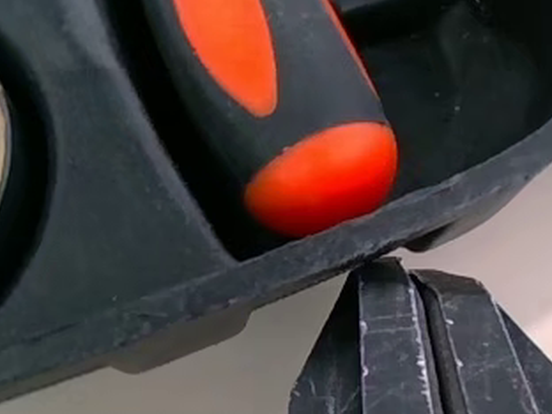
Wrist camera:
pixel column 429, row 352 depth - 72 millimetres
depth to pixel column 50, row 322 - 87 millimetres
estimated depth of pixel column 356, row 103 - 100 millimetres
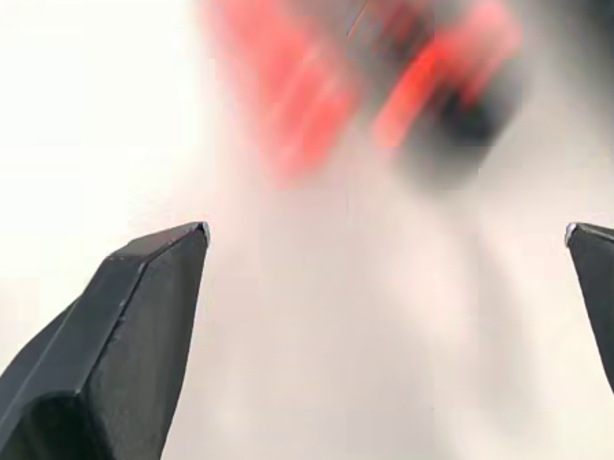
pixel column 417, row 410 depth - 140 millimetres
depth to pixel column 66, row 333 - 67 millimetres
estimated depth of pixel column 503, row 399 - 140 millimetres
